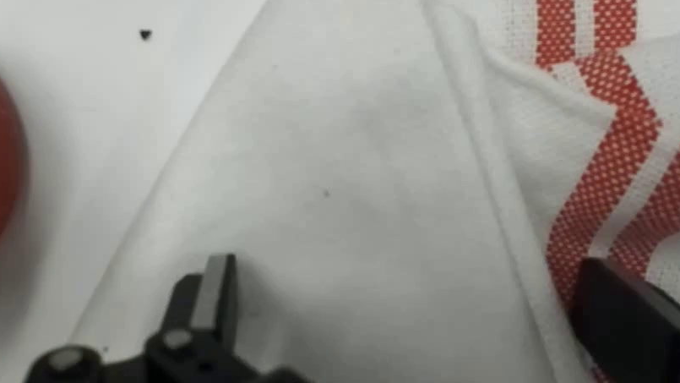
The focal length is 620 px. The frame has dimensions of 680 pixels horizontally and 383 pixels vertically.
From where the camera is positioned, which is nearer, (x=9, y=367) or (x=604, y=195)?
(x=604, y=195)

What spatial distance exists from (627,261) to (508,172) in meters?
0.039

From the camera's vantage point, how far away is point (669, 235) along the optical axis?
6.19 inches

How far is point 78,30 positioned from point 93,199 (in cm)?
4.9

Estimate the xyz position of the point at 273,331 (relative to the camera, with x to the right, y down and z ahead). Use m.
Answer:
(-0.017, 0.036, 0.159)

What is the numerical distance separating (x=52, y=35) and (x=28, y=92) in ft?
0.060

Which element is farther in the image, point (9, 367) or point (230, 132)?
point (9, 367)

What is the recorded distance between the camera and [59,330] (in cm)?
18.2

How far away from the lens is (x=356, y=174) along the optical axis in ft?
0.502

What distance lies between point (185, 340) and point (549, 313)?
0.301ft

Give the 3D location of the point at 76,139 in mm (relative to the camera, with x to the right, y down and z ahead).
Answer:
(-78, -15, 177)

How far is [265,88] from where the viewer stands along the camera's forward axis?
0.150 m

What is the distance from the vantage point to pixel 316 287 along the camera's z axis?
0.156 meters

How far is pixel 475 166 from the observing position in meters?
0.152

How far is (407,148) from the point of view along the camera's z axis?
0.152 metres

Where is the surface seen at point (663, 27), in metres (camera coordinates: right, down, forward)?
(0.078, -0.040, 0.160)

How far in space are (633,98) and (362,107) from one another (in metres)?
0.063

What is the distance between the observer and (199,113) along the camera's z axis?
6.11 inches

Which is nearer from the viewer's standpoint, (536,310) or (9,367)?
(536,310)

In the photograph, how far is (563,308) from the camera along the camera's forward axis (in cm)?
16.1

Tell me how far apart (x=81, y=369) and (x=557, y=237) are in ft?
0.380
